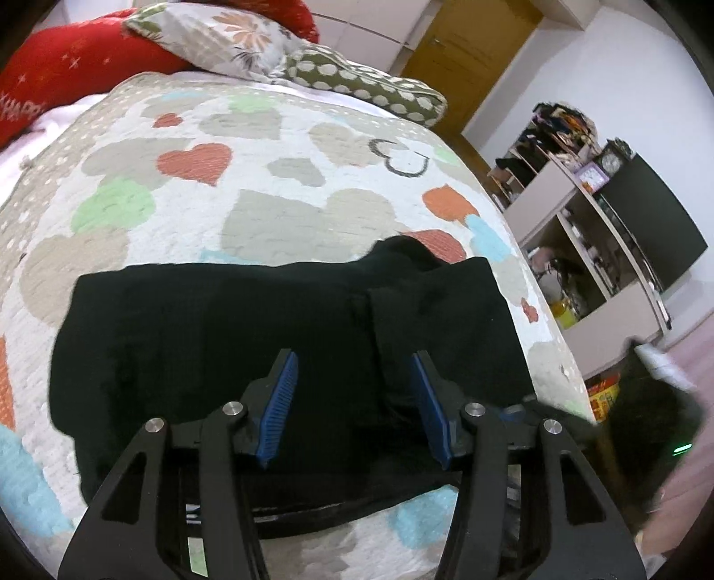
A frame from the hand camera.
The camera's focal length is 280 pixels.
How much distance separates the camera from point column 147, row 162? Give it in cm. Round it. Tell me briefly.
=> The depth is 22 cm.
How much distance separates the camera from the heart-print quilt at column 277, row 214? Give it in cm. Round it. Tell me briefly.
=> The depth is 25 cm.
How much distance separates the camera from point column 321, row 235? Give it in cm. Round it. Tell me briefly.
=> The depth is 25 cm.
How much distance separates the camera from point column 265, row 301? Give it in cm. Round it. Tell me briefly.
=> The depth is 15 cm.
